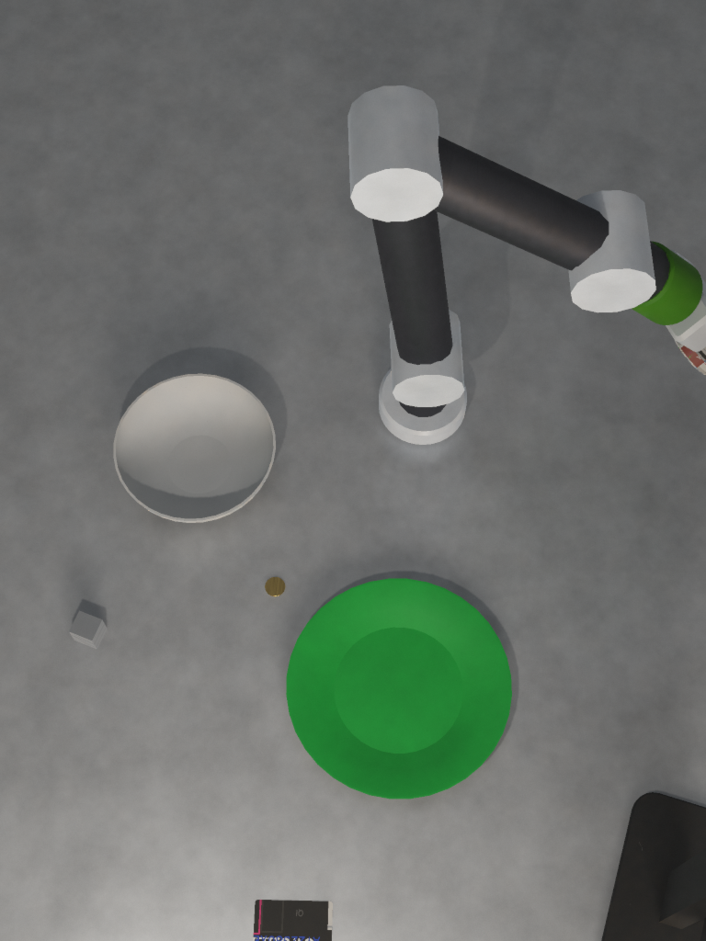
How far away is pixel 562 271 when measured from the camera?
1.864 m

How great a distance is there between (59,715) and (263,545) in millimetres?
315

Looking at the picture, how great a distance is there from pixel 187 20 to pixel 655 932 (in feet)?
4.592

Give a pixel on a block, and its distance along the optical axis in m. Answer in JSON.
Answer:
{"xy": [87, 629], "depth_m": 1.628}

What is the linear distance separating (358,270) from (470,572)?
0.449m

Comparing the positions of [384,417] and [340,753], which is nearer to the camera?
[340,753]

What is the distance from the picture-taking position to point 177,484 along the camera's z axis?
173.6 centimetres

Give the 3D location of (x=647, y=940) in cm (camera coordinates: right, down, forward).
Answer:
(32.0, 51.1, 151.0)

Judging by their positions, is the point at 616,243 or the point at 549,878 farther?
the point at 549,878

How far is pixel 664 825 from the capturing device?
5.116ft

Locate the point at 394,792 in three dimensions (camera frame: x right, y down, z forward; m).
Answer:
(0.047, 0.363, 1.565)

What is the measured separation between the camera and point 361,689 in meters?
1.630

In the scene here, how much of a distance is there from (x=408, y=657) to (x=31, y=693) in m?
0.446

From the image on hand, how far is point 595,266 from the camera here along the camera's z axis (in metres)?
1.364

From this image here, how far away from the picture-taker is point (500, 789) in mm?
1586

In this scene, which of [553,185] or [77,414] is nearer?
[77,414]

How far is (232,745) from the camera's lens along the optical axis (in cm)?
160.8

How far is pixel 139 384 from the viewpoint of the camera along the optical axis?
1.798 metres

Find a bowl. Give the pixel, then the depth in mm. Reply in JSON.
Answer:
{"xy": [194, 447], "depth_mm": 1756}
